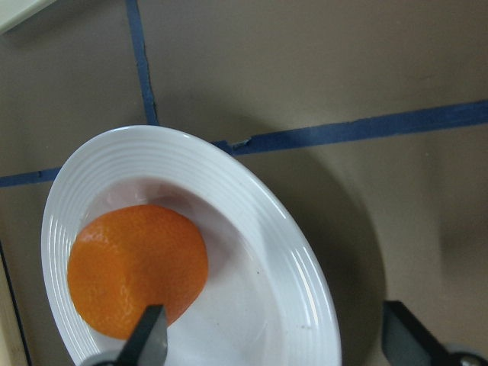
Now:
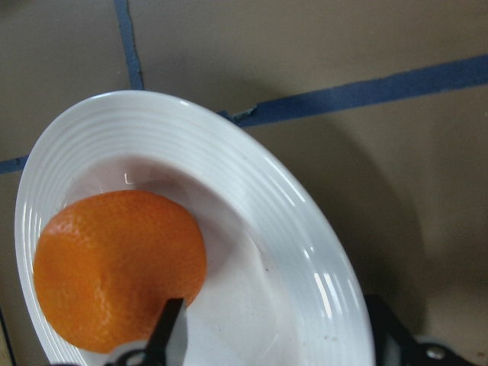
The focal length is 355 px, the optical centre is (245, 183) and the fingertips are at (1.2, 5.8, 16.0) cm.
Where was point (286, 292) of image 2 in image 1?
[272, 291]
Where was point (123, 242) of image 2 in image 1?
[144, 248]
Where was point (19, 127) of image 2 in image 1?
[43, 145]
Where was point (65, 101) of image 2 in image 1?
[88, 126]
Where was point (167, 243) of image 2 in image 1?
[177, 250]
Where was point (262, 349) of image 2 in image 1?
[253, 339]
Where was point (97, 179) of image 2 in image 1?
[117, 195]
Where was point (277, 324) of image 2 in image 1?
[265, 317]
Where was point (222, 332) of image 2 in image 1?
[219, 325]
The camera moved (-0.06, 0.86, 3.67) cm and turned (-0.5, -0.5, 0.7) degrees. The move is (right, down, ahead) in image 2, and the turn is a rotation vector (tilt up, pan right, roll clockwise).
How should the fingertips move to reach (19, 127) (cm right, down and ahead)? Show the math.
Match in image 1: (43, 145)
Lens distortion: small
Corrected for the turn = (43, 145) rotated by (0.5, 0.5, -0.7) degrees = (46, 145)
Disparity in x = 46 - 19 = 27 px
Pixels from centre = 46 - 245 = -199 px
Depth = (focal length * move right - pixels from centre * move ahead) / disparity = (355 * (-0.06) - (-199) * 3.67) / 27 = (-21.3 - (-730.33)) / 27 = 709.03 / 27 = 26.3 cm
Right of the camera = (x - centre x) * depth / focal length = (19 - 245) * 26.3 / 355 = -16.7 cm
Down from the camera = (y - centre y) * depth / focal length = (127 - 183) * 26.3 / 355 = -4.1 cm
Offset = (right, down, depth) - fingertips = (-16.7, -4.1, 26.3) - (1.2, 5.8, 16.0) = (-17.9, -9.9, 10.3) cm
Between the fingers? no
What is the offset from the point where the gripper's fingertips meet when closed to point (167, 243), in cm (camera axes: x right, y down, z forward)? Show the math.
Match in image 1: (177, 250)
Lens distortion: small
Corrected for the turn = (177, 250) rotated by (0.5, 0.5, -0.7) degrees = (181, 247)
Disparity in x = 181 - 167 = 14 px
Pixels from centre = 181 - 245 = -64 px
Depth = (focal length * move right - pixels from centre * move ahead) / disparity = (355 * (-0.06) - (-64) * 3.67) / 14 = (-21.3 - (-234.88)) / 14 = 213.58 / 14 = 15.3 cm
Right of the camera = (x - centre x) * depth / focal length = (167 - 245) * 15.3 / 355 = -3.4 cm
Down from the camera = (y - centre y) * depth / focal length = (243 - 183) * 15.3 / 355 = 2.6 cm
Offset = (right, down, depth) - fingertips = (-3.4, 2.6, 15.3) - (1.2, 5.8, 16.0) = (-4.6, -3.2, -0.7) cm
Between the fingers? no
